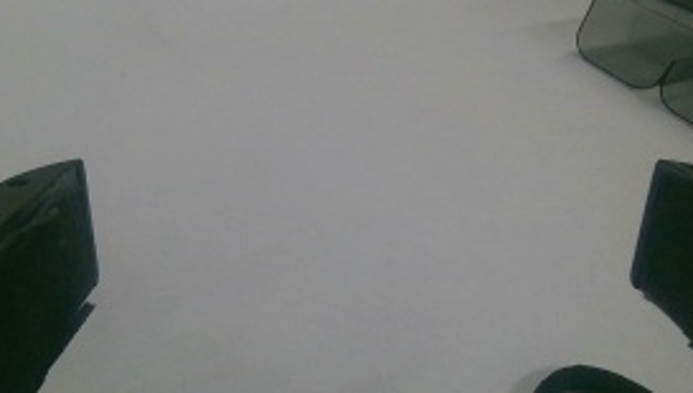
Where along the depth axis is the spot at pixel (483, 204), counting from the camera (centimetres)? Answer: 21.9 cm
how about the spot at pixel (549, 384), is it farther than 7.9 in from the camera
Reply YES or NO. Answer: NO
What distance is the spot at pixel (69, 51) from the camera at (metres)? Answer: 0.235 m
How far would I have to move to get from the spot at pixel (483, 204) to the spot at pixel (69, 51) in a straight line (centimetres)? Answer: 19.0 cm
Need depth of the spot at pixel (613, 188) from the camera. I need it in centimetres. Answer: 24.8 cm
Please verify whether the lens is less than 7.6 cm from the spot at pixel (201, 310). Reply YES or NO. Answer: NO
